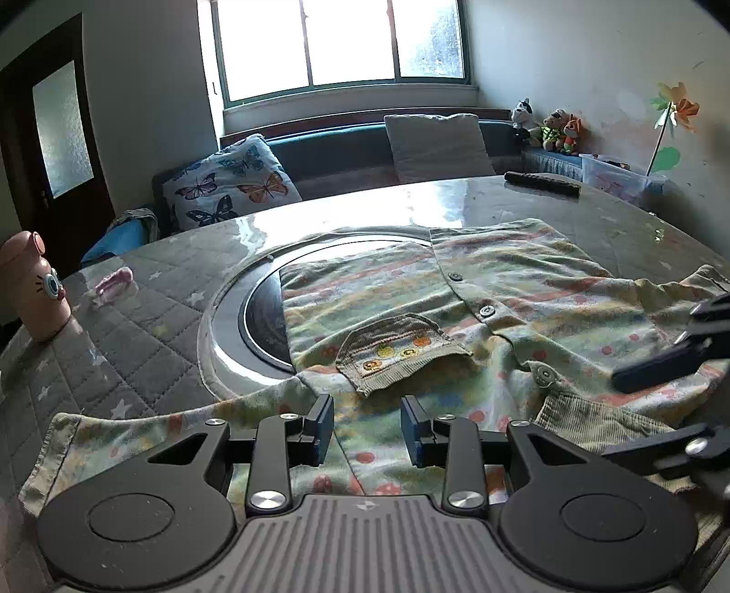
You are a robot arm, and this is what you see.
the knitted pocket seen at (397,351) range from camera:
24 centimeters
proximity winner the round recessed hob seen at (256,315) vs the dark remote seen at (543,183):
the round recessed hob
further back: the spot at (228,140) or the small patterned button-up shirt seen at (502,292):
the spot at (228,140)
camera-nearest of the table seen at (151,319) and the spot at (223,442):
the spot at (223,442)
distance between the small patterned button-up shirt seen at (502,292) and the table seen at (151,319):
36 centimeters
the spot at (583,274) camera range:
29 centimeters
